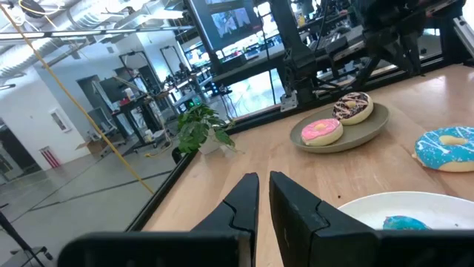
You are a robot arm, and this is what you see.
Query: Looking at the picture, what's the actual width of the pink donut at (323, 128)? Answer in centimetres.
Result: 7.6
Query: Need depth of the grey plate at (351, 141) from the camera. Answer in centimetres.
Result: 41.4
